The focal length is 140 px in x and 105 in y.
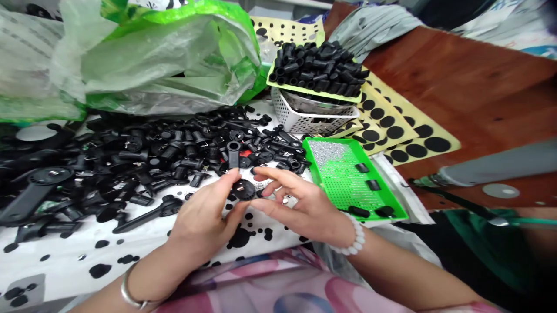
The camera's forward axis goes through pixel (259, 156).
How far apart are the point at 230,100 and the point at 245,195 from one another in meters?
0.303

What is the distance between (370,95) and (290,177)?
38.6 centimetres

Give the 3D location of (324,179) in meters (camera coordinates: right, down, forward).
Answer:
(0.147, 0.070, 0.305)

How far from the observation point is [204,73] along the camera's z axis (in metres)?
0.310

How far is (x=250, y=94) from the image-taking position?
0.400m

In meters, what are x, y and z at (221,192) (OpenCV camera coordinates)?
(-0.038, 0.050, 0.139)

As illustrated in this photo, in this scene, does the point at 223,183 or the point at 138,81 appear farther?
the point at 138,81

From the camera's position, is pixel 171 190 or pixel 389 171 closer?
pixel 171 190

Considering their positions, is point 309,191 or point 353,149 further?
point 353,149

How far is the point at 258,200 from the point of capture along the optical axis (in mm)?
154

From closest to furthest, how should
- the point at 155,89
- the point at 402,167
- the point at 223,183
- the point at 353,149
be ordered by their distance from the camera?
the point at 223,183 < the point at 155,89 < the point at 402,167 < the point at 353,149

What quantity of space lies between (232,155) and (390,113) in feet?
1.215

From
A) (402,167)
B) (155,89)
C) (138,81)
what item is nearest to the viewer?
(138,81)

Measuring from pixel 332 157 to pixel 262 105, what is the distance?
30.9 cm

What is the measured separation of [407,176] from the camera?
0.293 metres

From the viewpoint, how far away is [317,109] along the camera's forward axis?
0.329 metres

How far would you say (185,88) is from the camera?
319 millimetres

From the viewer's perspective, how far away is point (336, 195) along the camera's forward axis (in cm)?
28.5

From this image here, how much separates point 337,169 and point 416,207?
0.559ft

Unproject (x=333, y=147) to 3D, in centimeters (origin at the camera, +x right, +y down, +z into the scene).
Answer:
(20.1, -3.1, 36.5)

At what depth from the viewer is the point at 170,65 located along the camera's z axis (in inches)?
7.86

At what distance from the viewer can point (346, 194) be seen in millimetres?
290

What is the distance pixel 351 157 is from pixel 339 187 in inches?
5.11
